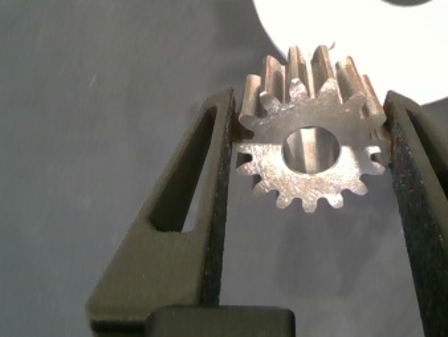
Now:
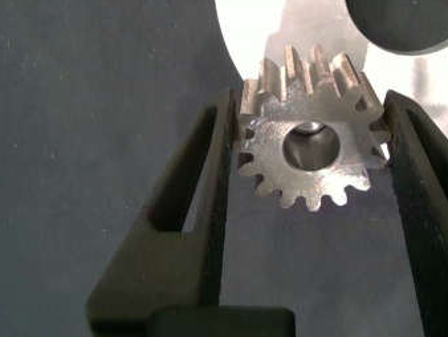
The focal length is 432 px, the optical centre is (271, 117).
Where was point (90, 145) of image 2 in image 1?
[129, 72]
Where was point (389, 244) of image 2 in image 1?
[374, 178]
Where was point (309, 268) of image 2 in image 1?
hidden
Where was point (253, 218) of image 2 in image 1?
hidden
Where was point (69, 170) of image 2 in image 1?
[107, 94]
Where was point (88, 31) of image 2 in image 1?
out of view
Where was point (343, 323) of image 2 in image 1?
[331, 251]
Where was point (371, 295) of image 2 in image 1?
[357, 225]
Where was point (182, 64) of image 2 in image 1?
[214, 6]
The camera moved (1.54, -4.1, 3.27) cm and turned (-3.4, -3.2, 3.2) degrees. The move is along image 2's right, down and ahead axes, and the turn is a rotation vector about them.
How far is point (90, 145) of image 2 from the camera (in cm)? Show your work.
In image 1: (129, 72)
Lens distortion: small
Corrected for the turn = (129, 72) rotated by (3.4, 3.2, -3.2) degrees = (151, 54)
Disparity in y = 54 - 145 = -91 px
Pixels from centre = 54 - 117 = -63 px
Depth = (focal length × move down - pixels from centre × move ahead) / disparity = (432 × (-4.1) - (-63) × 3.27) / (-91) = (-1771.2 - (-206.01)) / (-91) = -1565.19 / (-91) = 17.2 cm
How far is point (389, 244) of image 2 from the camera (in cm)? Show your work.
In image 1: (374, 178)
Lens distortion: small
Corrected for the turn = (374, 178) rotated by (3.4, 3.2, -3.2) degrees = (402, 146)
Disparity in y = 146 - 244 = -98 px
Pixels from centre = 146 - 117 = 29 px
Depth = (focal length × move down - pixels from centre × move ahead) / disparity = (432 × (-4.1) - 29 × 3.27) / (-98) = (-1771.2 - 94.83) / (-98) = -1866.03 / (-98) = 19.0 cm
